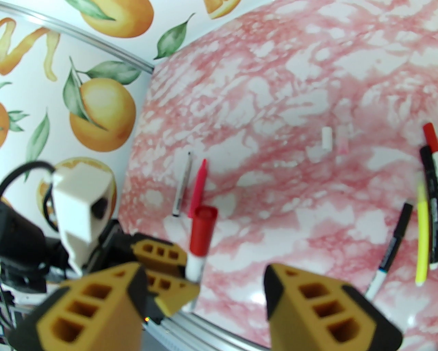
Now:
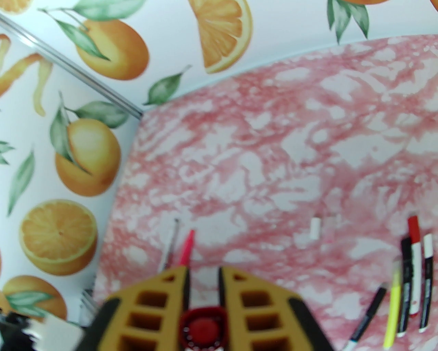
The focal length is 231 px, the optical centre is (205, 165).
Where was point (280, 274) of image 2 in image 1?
[296, 192]
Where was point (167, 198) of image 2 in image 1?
[180, 135]
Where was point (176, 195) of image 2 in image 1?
[188, 130]
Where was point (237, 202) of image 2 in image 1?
[247, 125]
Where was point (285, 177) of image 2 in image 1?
[292, 94]
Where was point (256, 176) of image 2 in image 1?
[264, 98]
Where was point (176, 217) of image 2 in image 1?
[188, 151]
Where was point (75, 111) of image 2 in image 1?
[86, 73]
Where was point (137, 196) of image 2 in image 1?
[151, 141]
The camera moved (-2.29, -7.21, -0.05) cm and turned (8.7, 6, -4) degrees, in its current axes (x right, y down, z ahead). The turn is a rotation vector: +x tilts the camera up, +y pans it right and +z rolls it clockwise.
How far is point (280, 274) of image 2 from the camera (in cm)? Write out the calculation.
In image 1: (296, 192)
Lens distortion: too large to triangulate
Estimated depth ≈ 29.8 cm
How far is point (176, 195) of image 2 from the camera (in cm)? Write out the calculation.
In image 1: (188, 130)
Lens distortion: small
With the camera's turn undone = (188, 130) rotated by (-8.7, -6, 4) degrees = (165, 163)
Parallax in y = 163 − 195 = -32 px
Pixels from centre = 163 − 165 = -2 px
Depth = (focal length × move down − pixels from centre × move ahead) / parallax = (231 × (-7.21) − (-2) × (-0.05)) / (-32) = (-1665.51 − 0.1) / (-32) = -1665.61 / (-32) = 52.1 cm
